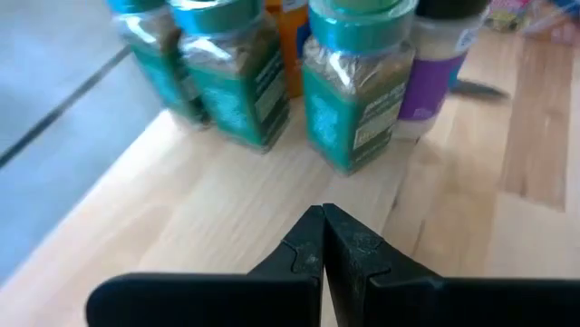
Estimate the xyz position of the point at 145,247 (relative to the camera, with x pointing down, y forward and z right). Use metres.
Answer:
(0.051, 0.183, -0.092)

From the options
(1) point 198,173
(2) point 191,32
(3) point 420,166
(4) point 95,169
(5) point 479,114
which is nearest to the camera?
(2) point 191,32

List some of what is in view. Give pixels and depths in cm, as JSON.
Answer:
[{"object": "shelf board", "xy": [227, 200], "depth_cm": 19.4}]

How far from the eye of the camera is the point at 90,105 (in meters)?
1.534

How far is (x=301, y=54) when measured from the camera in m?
0.203

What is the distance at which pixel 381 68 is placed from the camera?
128 mm

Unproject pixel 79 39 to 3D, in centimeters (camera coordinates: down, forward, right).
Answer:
(-82.5, 189.5, -139.0)

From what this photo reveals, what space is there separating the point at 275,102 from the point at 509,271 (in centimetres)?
19.2

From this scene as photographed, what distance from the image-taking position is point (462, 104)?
27.4 cm

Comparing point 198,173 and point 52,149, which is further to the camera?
point 52,149

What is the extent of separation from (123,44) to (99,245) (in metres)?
2.026

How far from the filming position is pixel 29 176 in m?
1.317

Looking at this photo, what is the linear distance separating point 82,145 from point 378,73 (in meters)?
1.630

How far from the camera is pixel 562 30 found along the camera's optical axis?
0.294m

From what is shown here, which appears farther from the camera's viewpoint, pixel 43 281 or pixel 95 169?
pixel 95 169

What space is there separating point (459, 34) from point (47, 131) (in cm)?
187.3

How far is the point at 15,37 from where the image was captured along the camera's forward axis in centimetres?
197.9

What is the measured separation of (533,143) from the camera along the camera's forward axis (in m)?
0.244
